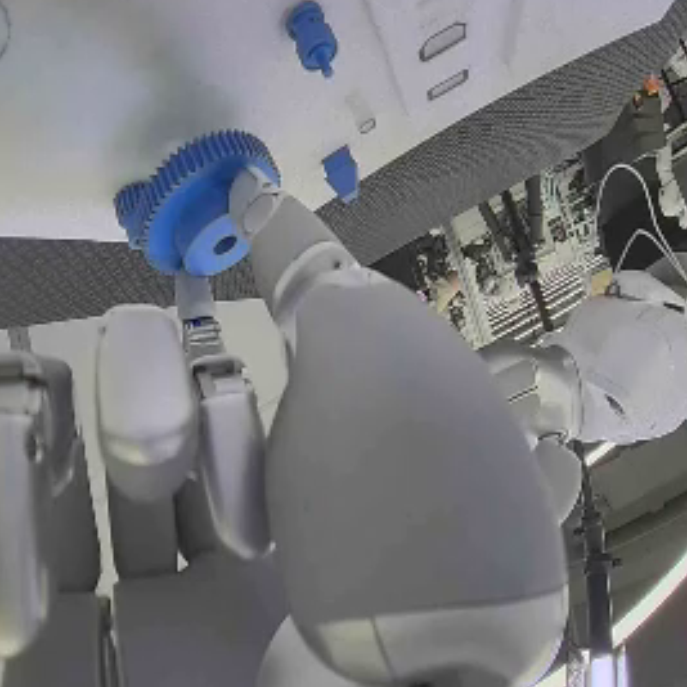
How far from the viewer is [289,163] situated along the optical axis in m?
0.19

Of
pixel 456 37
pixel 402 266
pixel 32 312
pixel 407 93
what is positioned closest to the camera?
pixel 456 37

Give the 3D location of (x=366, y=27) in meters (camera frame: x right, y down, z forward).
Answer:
(0.012, -0.099, 0.115)

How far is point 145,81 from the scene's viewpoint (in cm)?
9.0

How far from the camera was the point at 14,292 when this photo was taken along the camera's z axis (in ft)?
0.52

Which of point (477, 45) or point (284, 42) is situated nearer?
point (284, 42)

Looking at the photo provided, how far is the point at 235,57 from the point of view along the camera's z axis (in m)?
0.10

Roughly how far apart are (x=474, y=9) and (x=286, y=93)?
0.09 m

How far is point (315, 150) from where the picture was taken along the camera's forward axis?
0.19 m

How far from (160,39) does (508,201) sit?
790 mm

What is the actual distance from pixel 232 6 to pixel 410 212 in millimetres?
385

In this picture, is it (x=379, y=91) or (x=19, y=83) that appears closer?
(x=19, y=83)

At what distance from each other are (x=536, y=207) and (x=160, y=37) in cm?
73.1

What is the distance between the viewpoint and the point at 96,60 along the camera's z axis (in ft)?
0.24

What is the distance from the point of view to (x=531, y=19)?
5.29 inches

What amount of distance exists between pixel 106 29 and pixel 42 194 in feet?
0.24

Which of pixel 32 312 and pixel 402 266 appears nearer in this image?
pixel 32 312

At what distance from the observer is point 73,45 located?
63mm

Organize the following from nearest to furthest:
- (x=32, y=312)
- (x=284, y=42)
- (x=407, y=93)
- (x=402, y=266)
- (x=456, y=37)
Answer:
(x=284, y=42)
(x=456, y=37)
(x=407, y=93)
(x=32, y=312)
(x=402, y=266)

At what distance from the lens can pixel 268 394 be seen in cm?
129.5

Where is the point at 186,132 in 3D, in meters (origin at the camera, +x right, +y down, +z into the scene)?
(-0.064, -0.072, 0.126)

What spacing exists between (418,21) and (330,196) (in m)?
0.16

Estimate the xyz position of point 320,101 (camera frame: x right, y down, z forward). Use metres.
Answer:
(-0.009, -0.092, 0.150)
